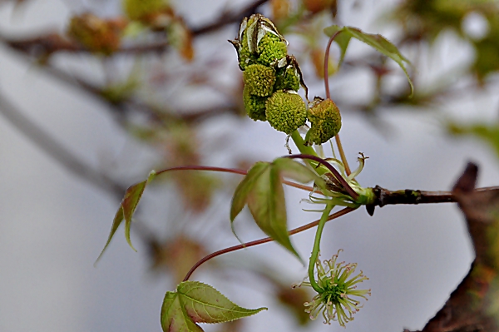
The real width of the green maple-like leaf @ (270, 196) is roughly 16 mm.
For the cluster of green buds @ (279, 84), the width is 14 mm.
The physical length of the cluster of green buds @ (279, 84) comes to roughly 29 mm.
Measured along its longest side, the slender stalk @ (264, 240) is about 41 mm.
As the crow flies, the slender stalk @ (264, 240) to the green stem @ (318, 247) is 14 mm.
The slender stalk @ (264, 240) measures 1 mm across.
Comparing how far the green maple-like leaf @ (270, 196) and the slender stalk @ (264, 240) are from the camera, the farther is the slender stalk.
